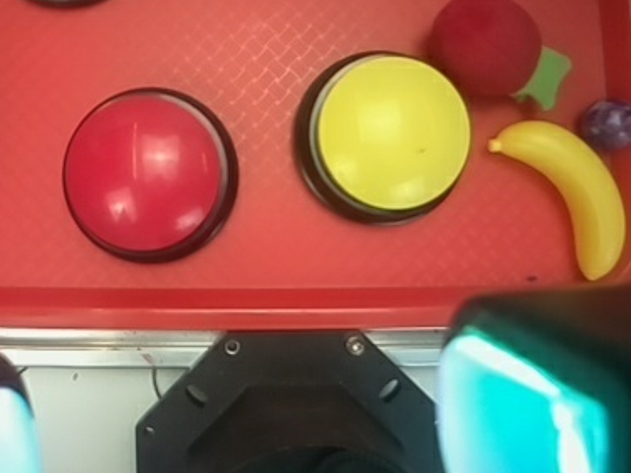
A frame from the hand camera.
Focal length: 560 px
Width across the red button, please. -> 77 mm
